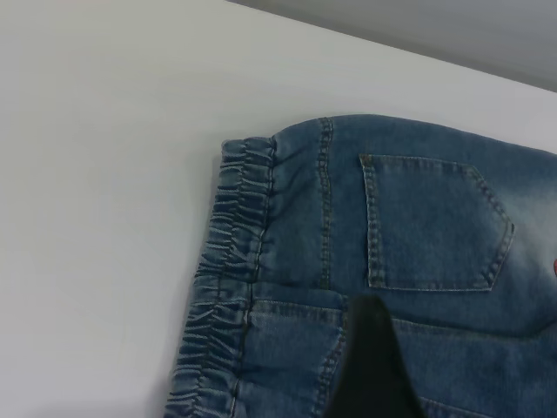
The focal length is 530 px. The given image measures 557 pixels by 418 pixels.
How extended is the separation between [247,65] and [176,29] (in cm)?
7.0

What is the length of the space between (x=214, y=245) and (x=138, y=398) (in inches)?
4.45

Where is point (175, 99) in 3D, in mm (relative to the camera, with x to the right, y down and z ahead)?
(-90, -97, 445)

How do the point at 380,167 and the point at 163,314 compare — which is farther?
the point at 380,167

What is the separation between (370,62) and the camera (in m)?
0.53

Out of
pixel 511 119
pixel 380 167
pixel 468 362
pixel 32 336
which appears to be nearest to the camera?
pixel 32 336

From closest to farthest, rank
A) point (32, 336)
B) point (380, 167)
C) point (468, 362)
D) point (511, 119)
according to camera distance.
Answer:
1. point (32, 336)
2. point (468, 362)
3. point (380, 167)
4. point (511, 119)

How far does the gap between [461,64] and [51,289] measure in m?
0.49

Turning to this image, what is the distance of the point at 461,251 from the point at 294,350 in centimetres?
18.1

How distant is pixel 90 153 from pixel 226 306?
0.16 m

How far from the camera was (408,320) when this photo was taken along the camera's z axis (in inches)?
16.29

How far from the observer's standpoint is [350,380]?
0.09 m

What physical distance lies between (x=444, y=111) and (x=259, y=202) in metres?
0.24

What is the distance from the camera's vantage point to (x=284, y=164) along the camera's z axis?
1.374 feet

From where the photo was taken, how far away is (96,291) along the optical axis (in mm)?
363

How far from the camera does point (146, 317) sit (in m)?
0.37

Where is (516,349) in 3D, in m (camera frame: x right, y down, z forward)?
(0.179, 0.103, 0.415)

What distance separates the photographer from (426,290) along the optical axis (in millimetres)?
430

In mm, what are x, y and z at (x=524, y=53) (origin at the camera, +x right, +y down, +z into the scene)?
(265, -179, 593)

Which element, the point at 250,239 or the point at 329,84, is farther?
the point at 329,84

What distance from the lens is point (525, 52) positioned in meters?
0.59

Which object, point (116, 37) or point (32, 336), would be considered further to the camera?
point (116, 37)

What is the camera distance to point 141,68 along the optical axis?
0.45 meters
